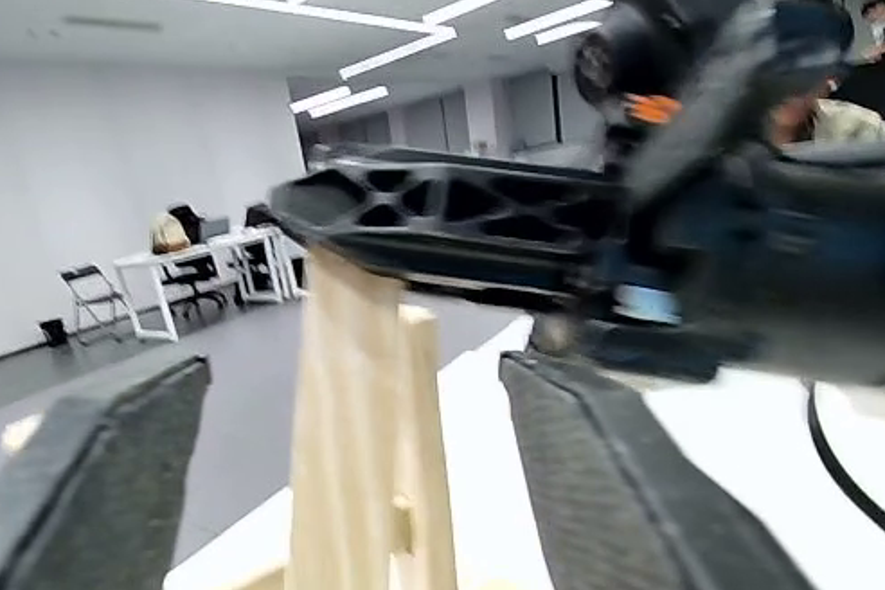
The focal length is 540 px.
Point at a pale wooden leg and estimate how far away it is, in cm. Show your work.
Location: (355, 495)
Endpoints: (291, 476), (393, 480)
Size in pixels = sqrt((393 - 291)^2 + (480 - 476)^2) = 102 px
Actual size ≈ 2.6 cm
Depth = focal length * actual size / size in pixels = 540 * 2.6 / 102 = 13.8 cm
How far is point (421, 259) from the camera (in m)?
0.124
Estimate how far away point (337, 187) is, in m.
0.132
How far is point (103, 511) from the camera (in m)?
0.068
